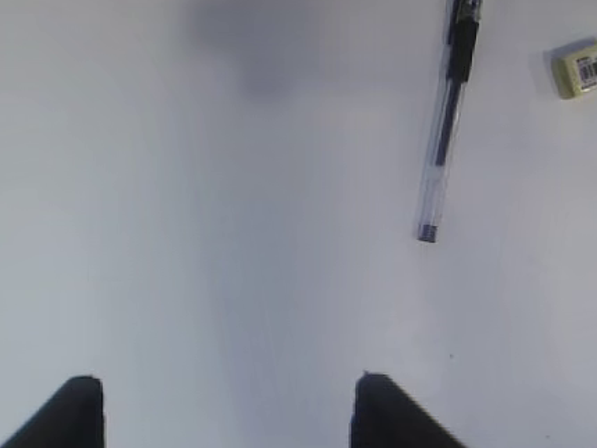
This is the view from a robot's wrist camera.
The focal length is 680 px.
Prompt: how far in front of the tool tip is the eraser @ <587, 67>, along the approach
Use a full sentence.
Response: The approach-axis offset between the TCP and the eraser @ <587, 67> is 26.7cm.

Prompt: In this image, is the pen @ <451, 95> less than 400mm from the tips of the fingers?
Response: yes

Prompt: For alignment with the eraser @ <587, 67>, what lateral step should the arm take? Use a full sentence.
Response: The lateral move that lines the hand up with the eraser @ <587, 67> is 18.8cm to the right.

